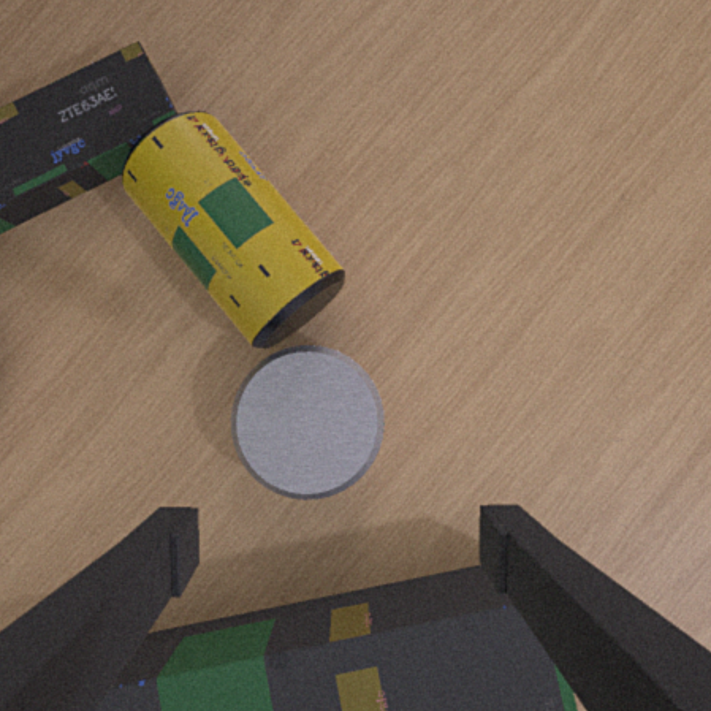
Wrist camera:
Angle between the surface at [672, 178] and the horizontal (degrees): 0
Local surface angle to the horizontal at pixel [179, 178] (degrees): 9
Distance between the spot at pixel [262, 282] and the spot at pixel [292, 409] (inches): 2.8
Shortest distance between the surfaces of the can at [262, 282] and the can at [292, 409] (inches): 0.2
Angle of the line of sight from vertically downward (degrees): 4
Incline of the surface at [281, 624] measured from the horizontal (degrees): 90
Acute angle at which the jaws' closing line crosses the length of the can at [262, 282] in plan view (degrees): 51
